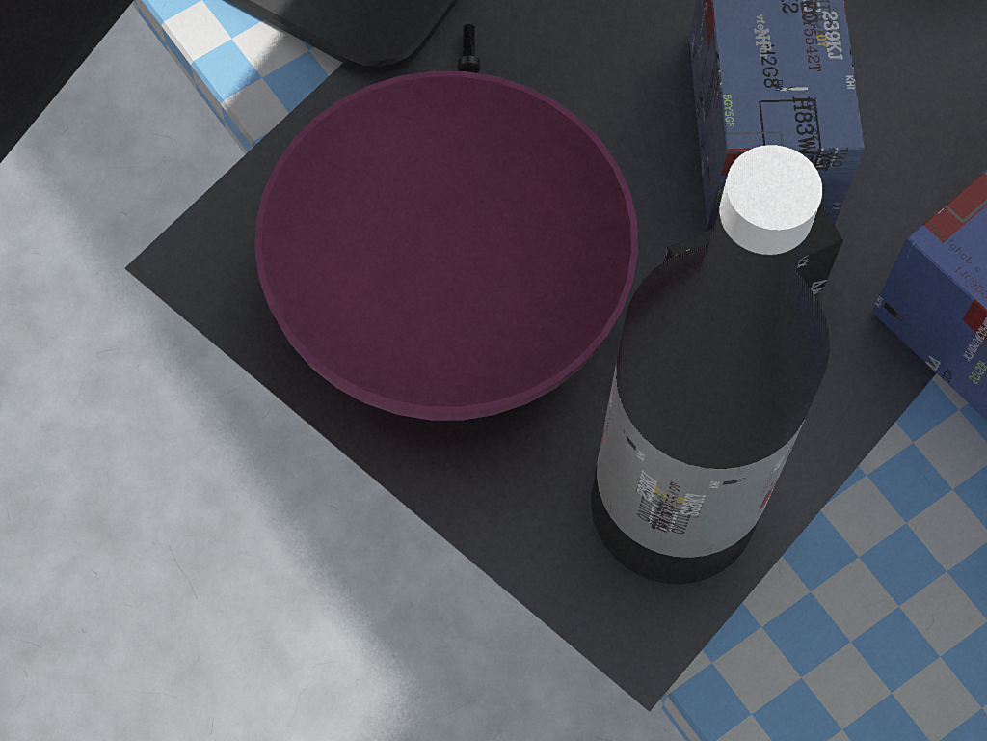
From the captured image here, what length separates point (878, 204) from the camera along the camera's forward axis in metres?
0.934

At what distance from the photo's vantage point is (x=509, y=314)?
2.964 feet

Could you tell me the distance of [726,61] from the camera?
34.53 inches

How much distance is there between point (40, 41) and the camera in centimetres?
78.2

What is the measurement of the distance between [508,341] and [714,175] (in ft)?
0.409

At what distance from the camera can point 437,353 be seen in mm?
895

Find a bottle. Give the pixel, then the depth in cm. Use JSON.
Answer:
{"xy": [713, 380], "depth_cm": 66.9}

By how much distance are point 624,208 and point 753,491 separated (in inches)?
6.64

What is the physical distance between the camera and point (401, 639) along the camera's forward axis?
5.151 feet

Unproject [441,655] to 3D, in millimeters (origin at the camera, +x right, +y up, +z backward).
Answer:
(-42, -234, -1565)

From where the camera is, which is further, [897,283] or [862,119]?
[862,119]

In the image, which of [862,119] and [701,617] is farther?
[862,119]

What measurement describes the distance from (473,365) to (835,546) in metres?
0.186

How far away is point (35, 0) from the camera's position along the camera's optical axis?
0.762m

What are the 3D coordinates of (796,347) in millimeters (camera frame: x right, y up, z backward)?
(106, 8, -669)

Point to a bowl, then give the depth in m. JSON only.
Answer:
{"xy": [446, 244], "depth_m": 0.917}

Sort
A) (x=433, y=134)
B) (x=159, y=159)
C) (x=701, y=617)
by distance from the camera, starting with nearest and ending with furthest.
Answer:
1. (x=701, y=617)
2. (x=433, y=134)
3. (x=159, y=159)

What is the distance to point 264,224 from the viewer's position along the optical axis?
858mm

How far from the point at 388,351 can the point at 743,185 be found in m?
0.328
